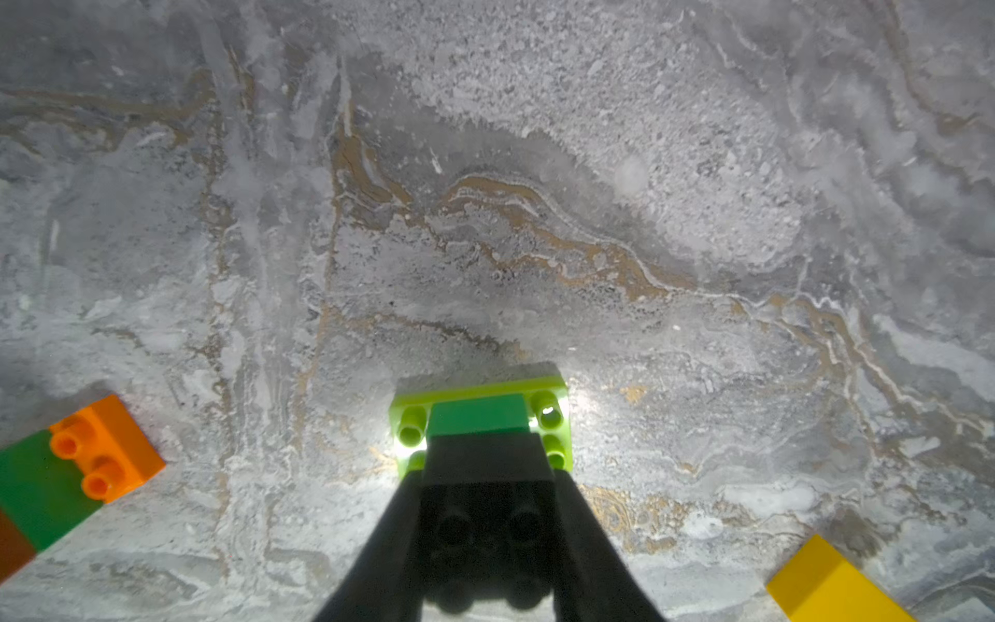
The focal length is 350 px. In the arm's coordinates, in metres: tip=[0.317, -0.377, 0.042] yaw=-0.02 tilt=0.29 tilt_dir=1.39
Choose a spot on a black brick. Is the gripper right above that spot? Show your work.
Black brick: pixel (485, 517)
Where the gripper would land: (490, 490)
Gap right in the picture ≈ -0.001 m
Gap up in the picture ≈ 0.006 m (measured in the arm's xy plane; from this camera angle, the point appears below the landing spot)
Picture right, in the arm's axes = (cos(yaw), sin(yaw)) = (cos(-0.02), sin(-0.02)) = (1.000, -0.020)
Picture up, in the arm's axes = (-sin(yaw), cos(yaw)) = (0.020, 1.000)
Move = gap right × picture right + gap up × picture up = -0.001 × (1.000, -0.020) + 0.006 × (0.020, 1.000) = (-0.001, 0.006) m
Target = tip + move = (0.317, -0.377) + (-0.001, 0.006) = (0.316, -0.371) m
Distance to move = √((-0.001)² + 0.006²) = 0.006 m
Lined up (within 0.02 m)? 0.006 < 0.02, so yes
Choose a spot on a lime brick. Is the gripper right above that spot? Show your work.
Lime brick: pixel (550, 415)
Where the gripper would land: (490, 490)
Gap right in the picture ≈ 0.022 m
Gap up in the picture ≈ 0.008 m
Picture right, in the arm's axes = (cos(yaw), sin(yaw)) = (cos(-0.02), sin(-0.02)) = (1.000, -0.020)
Picture up, in the arm's axes = (-sin(yaw), cos(yaw)) = (0.020, 1.000)
Move = gap right × picture right + gap up × picture up = 0.022 × (1.000, -0.020) + 0.008 × (0.020, 1.000) = (0.022, 0.008) m
Target = tip + move = (0.317, -0.377) + (0.022, 0.008) = (0.339, -0.369) m
Distance to move = √(0.022² + 0.008²) = 0.023 m
Lined up (within 0.02 m)? 0.023 ≥ 0.02, so no
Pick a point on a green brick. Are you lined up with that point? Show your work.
Green brick: pixel (475, 418)
Where the gripper would land: (490, 490)
Gap right in the picture ≈ -0.003 m
Gap up in the picture ≈ 0.014 m
Picture right, in the arm's axes = (cos(yaw), sin(yaw)) = (cos(-0.02), sin(-0.02)) = (1.000, -0.020)
Picture up, in the arm's axes = (-sin(yaw), cos(yaw)) = (0.020, 1.000)
Move = gap right × picture right + gap up × picture up = -0.003 × (1.000, -0.020) + 0.014 × (0.020, 1.000) = (-0.003, 0.014) m
Target = tip + move = (0.317, -0.377) + (-0.003, 0.014) = (0.314, -0.363) m
Distance to move = √((-0.003)² + 0.014²) = 0.014 m
Lined up (within 0.02 m)? 0.014 < 0.02, so yes
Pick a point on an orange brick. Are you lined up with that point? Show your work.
Orange brick: pixel (107, 447)
Where the gripper would land: (490, 490)
Gap right in the picture ≈ -0.127 m
Gap up in the picture ≈ -0.002 m
Picture right, in the arm's axes = (cos(yaw), sin(yaw)) = (cos(-0.02), sin(-0.02)) = (1.000, -0.020)
Picture up, in the arm's axes = (-sin(yaw), cos(yaw)) = (0.020, 1.000)
Move = gap right × picture right + gap up × picture up = -0.127 × (1.000, -0.020) + (-0.002) × (0.020, 1.000) = (-0.127, 0.001) m
Target = tip + move = (0.317, -0.377) + (-0.127, 0.001) = (0.190, -0.376) m
Distance to move = √((-0.127)² + 0.001²) = 0.127 m
Lined up (within 0.02 m)? 0.127 ≥ 0.02, so no
